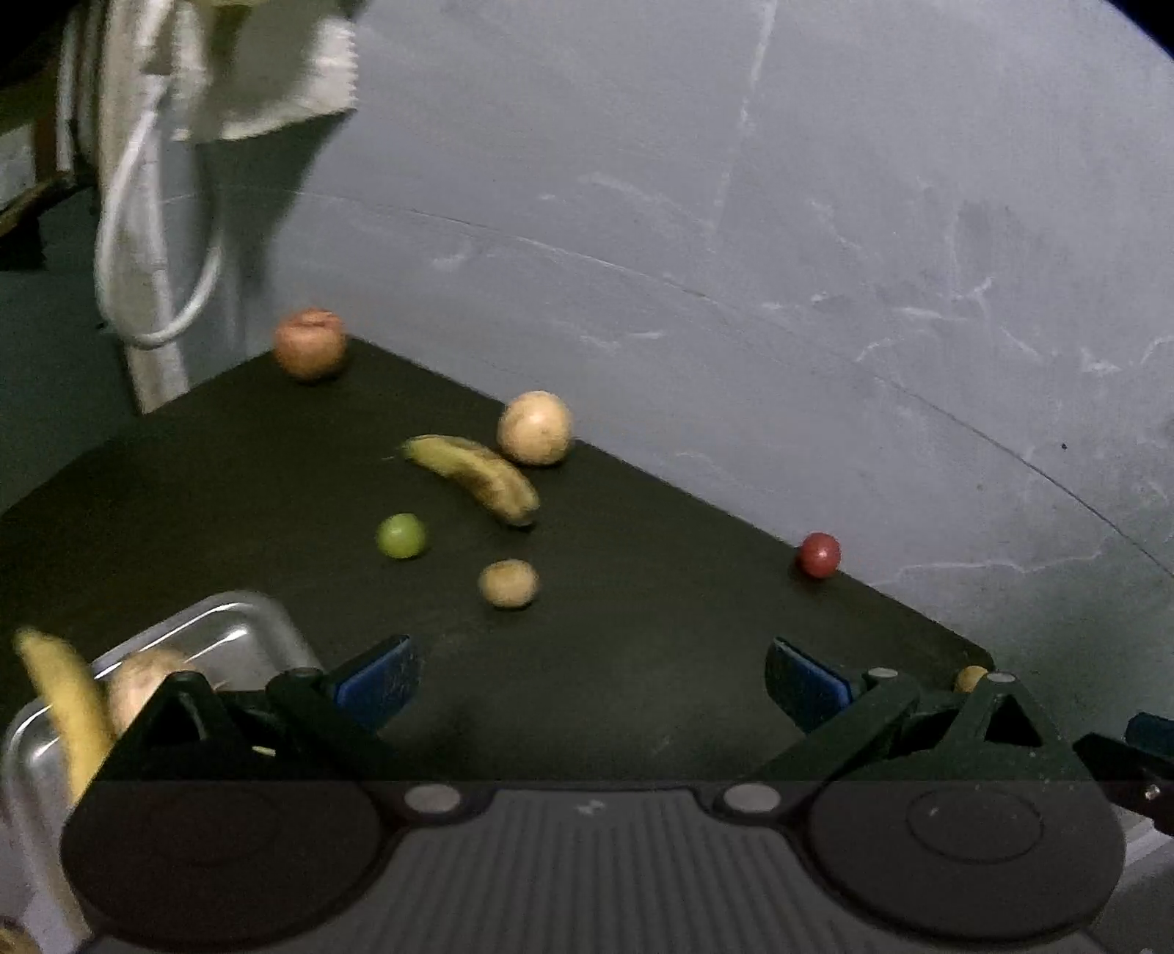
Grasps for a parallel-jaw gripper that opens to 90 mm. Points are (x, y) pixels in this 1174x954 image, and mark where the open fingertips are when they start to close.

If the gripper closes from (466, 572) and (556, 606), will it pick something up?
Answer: Yes

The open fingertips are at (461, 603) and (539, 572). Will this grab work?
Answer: Yes

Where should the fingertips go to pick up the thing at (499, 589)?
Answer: [[501, 649], [512, 554]]

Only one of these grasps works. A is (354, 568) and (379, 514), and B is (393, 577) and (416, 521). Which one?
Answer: B

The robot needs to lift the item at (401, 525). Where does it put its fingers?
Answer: [[358, 529], [449, 566]]

